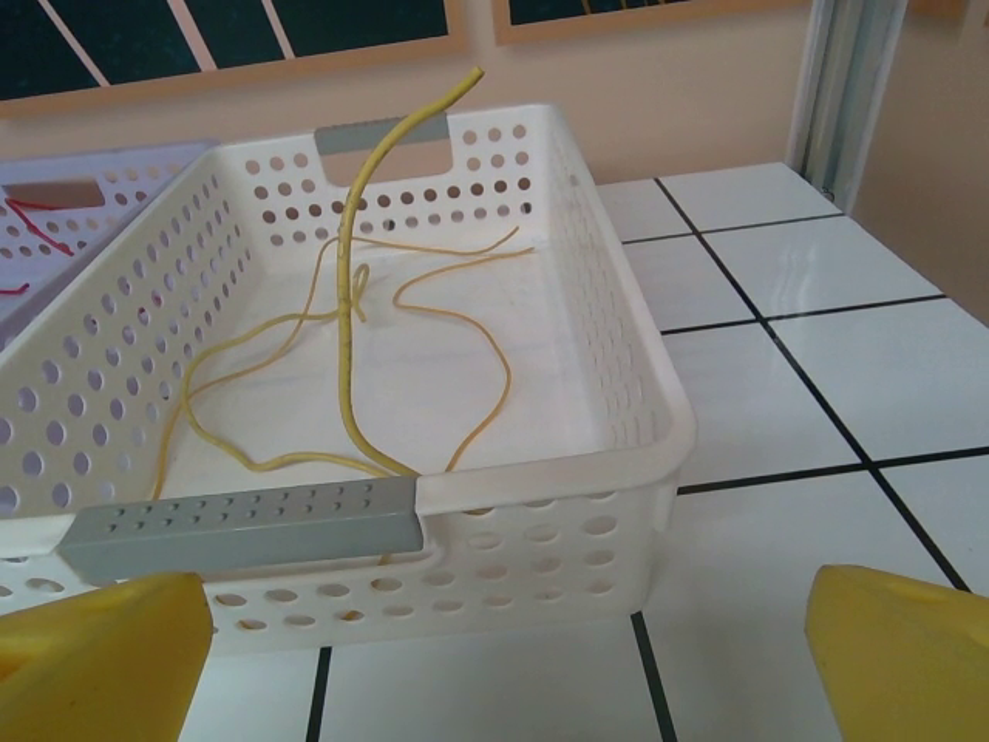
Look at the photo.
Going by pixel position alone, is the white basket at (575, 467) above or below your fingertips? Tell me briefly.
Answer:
In the picture, the white basket at (575, 467) is above the fingertips.
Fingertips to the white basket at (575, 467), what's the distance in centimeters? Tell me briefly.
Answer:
5 centimetres.
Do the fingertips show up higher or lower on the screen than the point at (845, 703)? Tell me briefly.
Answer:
In the picture, the fingertips appear higher than the point at (845, 703).
